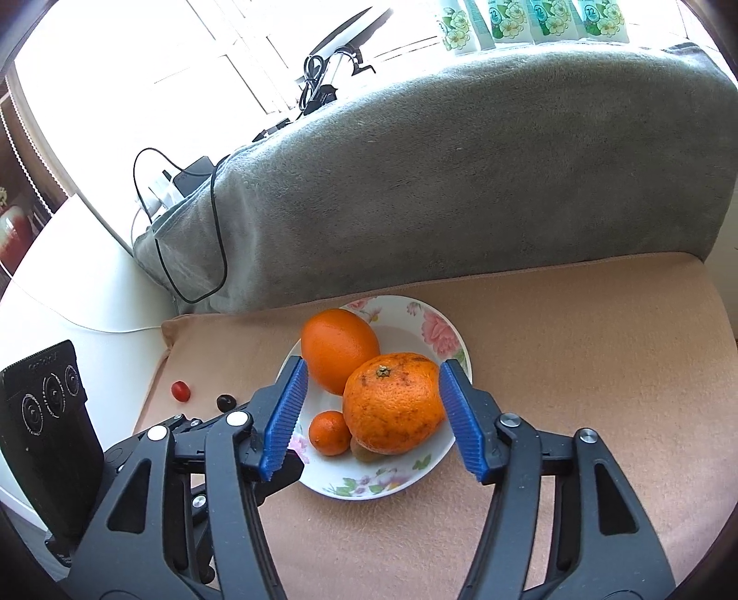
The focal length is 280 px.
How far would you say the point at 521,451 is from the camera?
57 millimetres

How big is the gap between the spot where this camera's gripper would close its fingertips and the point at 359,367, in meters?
0.063

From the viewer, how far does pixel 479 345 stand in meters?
0.215

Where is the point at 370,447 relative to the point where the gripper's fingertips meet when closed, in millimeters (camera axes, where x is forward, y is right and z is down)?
(22, -1, 56)

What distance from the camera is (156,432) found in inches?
2.35

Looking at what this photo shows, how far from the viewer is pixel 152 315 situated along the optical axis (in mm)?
452

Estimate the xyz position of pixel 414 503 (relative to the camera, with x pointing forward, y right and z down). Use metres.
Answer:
(0.159, 0.031, 0.150)

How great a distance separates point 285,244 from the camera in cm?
24.1

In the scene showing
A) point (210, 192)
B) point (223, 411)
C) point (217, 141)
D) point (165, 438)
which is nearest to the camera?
point (165, 438)

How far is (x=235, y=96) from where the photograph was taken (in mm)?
697

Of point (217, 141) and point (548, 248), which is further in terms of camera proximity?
point (217, 141)

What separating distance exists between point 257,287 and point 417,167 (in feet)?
0.709

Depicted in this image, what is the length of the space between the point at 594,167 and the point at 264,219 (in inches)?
10.10

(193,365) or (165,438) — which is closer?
(165,438)

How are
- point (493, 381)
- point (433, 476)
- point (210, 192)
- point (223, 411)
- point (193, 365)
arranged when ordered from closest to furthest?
point (433, 476) → point (493, 381) → point (210, 192) → point (223, 411) → point (193, 365)

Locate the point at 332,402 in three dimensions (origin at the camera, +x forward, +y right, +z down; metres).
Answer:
(0.243, -0.035, 0.100)

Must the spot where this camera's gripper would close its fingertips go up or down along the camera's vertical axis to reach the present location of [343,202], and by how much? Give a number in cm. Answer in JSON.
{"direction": "up", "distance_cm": 10.3}

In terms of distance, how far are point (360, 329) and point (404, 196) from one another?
10.4 centimetres

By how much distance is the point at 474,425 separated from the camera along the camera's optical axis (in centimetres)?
7.4

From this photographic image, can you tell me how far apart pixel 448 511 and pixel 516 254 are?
0.675 ft

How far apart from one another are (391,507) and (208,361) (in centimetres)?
35.3

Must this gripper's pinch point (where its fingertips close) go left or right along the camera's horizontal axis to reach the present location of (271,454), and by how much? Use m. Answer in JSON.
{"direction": "left", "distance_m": 0.029}

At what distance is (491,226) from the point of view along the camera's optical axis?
19.7 centimetres

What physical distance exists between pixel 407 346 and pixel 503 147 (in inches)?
6.76

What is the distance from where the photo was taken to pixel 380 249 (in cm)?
23.7

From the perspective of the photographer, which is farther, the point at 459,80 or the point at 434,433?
the point at 434,433

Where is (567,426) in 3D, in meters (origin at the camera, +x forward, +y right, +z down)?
(0.143, 0.134, 0.092)
